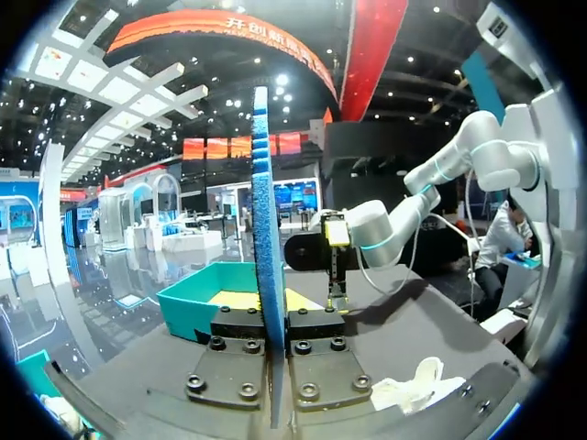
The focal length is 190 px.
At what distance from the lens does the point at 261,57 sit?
3.26 meters

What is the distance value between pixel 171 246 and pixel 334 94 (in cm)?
607.2

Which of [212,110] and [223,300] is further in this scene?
[212,110]

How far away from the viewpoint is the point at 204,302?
2.111ft

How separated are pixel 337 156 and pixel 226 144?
499.5 cm

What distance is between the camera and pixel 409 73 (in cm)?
305.5

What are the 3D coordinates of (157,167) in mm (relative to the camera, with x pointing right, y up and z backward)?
(-5152, 2066, -6232)

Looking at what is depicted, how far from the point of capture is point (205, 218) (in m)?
5.72

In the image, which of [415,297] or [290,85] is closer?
[415,297]

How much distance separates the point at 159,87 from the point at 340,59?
183.07 inches

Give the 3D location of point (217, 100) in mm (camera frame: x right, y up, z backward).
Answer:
(-2026, 3464, -4614)

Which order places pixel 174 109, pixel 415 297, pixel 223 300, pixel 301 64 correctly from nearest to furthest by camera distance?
pixel 415 297 → pixel 223 300 → pixel 301 64 → pixel 174 109

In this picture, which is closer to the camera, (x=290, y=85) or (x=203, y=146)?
(x=290, y=85)

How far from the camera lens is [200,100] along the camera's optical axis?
176.99 inches

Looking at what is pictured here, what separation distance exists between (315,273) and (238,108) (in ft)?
18.74

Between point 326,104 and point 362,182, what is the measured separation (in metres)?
3.95

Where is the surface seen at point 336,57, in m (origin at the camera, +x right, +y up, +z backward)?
(1.150, 3.842, -3.288)

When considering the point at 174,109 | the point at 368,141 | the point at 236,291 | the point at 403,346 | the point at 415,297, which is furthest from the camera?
the point at 174,109

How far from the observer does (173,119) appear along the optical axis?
5.11 metres

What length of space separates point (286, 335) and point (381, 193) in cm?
260.3

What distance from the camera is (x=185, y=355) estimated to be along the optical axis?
35.4cm

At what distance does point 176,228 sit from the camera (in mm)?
5145

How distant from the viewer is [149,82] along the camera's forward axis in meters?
2.98
